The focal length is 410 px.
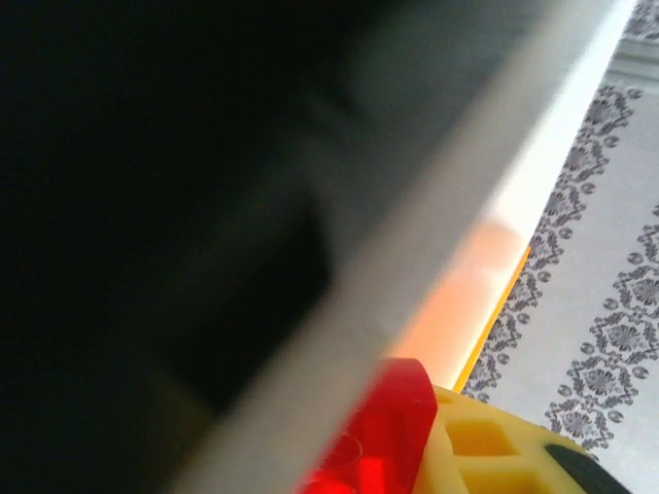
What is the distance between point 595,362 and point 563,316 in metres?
0.063

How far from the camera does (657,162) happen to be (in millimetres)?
462

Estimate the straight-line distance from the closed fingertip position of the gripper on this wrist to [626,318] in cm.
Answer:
51.8

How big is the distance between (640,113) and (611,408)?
13.70 inches

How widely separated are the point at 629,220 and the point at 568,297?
4.43 inches

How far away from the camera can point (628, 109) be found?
476mm

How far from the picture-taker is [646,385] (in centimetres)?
45.7

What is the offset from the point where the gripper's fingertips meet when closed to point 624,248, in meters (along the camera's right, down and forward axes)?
(0.355, -0.036, 0.379)

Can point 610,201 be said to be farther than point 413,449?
Yes

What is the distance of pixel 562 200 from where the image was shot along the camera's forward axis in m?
0.503

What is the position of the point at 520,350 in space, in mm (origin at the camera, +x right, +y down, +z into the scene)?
(254, 128, 516)

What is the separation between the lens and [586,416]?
1.578ft

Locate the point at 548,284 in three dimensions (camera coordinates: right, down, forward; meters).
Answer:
(0.284, 0.043, 0.506)

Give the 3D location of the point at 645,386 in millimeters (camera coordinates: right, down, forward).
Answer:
(368, 155, 457)

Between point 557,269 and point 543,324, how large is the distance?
0.072m

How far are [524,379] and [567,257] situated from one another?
163mm

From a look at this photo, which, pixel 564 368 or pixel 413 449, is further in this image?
pixel 564 368

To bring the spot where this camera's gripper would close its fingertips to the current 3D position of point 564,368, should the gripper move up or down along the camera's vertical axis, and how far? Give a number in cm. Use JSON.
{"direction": "down", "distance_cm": 11.2}

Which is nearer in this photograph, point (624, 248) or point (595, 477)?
point (595, 477)

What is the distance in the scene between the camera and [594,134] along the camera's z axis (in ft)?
1.611

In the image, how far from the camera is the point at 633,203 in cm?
47.1

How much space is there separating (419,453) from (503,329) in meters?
0.521

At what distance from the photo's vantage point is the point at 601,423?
0.474m

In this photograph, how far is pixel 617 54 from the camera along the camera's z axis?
464 mm

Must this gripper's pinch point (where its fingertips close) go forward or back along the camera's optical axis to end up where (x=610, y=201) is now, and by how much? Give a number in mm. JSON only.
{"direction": "forward", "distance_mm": 387}
